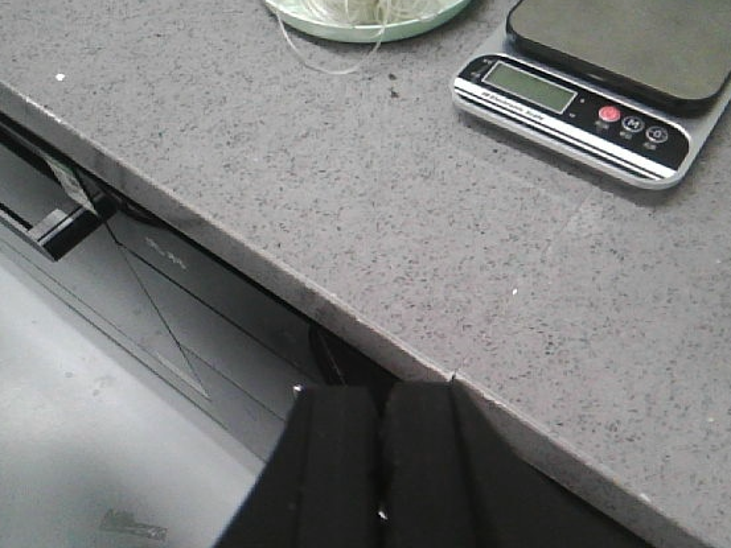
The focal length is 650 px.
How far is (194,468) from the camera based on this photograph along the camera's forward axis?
3.861ft

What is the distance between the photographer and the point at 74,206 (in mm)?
675

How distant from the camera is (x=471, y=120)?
1.355 ft

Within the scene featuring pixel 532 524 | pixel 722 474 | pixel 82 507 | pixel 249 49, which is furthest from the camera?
pixel 82 507

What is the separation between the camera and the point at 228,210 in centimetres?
38.0

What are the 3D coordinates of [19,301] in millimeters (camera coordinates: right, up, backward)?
(-727, -58, -1380)

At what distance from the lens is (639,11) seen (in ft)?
1.35

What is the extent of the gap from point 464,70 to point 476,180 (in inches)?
2.96

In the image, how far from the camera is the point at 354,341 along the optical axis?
35.7 cm

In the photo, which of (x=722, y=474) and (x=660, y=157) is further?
(x=660, y=157)

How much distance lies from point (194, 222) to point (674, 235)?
275 mm

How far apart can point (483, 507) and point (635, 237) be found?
317 mm

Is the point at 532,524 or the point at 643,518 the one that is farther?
the point at 643,518

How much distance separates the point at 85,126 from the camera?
42.1cm

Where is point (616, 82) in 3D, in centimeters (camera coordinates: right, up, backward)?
(14.9, 11.4, -38.5)

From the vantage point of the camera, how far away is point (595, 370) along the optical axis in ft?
1.04

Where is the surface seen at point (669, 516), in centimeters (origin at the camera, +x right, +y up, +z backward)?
(12.9, -10.3, -28.2)

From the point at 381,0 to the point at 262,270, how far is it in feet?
0.65

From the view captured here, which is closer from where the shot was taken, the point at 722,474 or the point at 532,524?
the point at 532,524

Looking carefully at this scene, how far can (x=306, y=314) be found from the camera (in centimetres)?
37.9

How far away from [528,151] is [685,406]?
6.73 inches

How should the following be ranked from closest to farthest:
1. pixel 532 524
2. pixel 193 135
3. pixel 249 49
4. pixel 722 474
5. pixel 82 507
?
pixel 532 524
pixel 722 474
pixel 193 135
pixel 249 49
pixel 82 507

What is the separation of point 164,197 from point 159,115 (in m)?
0.07
